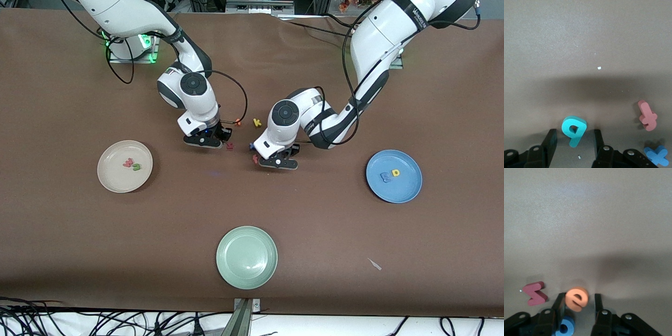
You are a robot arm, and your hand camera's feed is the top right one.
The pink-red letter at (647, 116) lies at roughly 0.146 metres from the camera.
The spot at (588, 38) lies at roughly 0.137 metres from the camera.
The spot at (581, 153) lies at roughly 0.158 metres from the camera.
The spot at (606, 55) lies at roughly 0.140 metres from the camera.
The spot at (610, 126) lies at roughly 0.154 metres from the camera.
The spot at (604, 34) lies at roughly 0.137 metres from the camera.
